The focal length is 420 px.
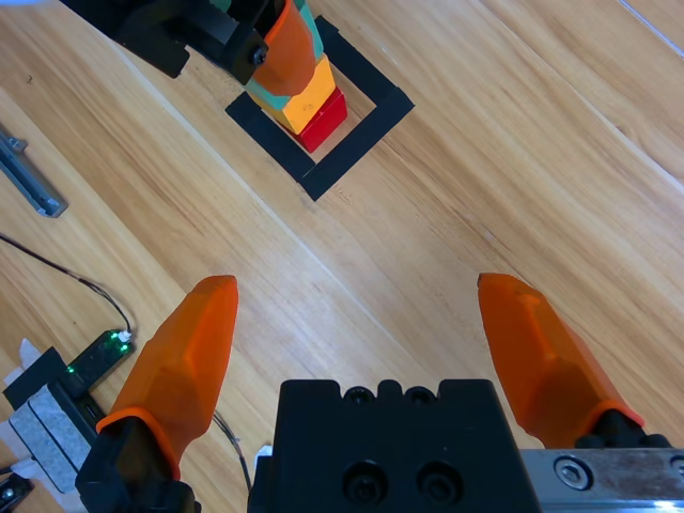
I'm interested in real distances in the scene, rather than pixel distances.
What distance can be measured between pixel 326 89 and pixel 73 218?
22.8cm

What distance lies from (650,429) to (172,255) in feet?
1.195

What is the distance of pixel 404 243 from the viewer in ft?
1.001

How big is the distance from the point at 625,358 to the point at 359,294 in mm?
190

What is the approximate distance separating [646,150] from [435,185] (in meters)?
0.148

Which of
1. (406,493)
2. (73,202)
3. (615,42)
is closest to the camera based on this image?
(406,493)

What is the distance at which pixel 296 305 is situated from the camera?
311 millimetres

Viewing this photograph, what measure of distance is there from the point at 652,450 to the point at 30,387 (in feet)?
1.311

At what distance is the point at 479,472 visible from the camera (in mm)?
64

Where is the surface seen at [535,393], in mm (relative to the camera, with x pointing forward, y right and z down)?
(104, 48, 32)

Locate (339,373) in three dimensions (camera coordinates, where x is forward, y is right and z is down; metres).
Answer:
(0.306, -0.002, 0.079)

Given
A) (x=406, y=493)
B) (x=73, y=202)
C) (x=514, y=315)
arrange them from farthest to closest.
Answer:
(x=73, y=202)
(x=514, y=315)
(x=406, y=493)

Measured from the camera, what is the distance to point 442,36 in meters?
0.308

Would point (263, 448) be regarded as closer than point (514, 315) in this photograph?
No

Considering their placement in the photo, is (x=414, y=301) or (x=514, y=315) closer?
(x=514, y=315)

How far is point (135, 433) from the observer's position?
8.3cm

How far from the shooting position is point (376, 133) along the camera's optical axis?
310mm

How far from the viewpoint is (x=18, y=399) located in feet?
1.078

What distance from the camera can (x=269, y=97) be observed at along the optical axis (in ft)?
0.665

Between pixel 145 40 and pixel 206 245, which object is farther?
pixel 206 245

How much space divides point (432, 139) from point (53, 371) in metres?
0.342

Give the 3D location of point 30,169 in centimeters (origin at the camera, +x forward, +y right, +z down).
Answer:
(33.4, -25.1, -7.8)

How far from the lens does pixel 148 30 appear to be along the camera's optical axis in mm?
124
